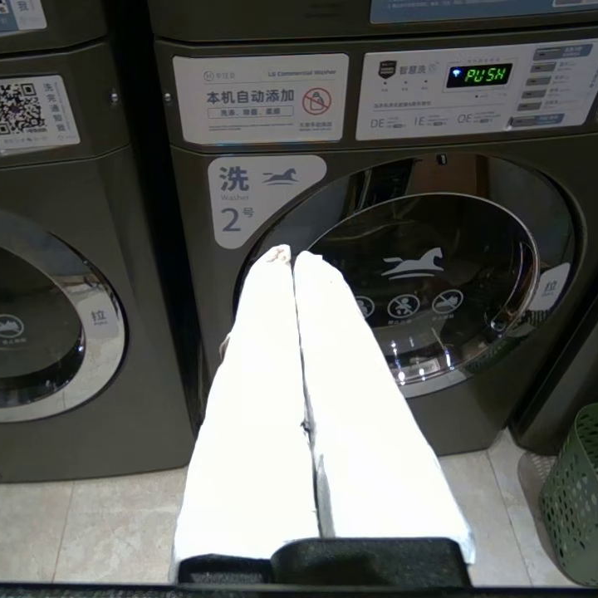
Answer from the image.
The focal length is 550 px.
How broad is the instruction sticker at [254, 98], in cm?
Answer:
around 10.0 centimeters
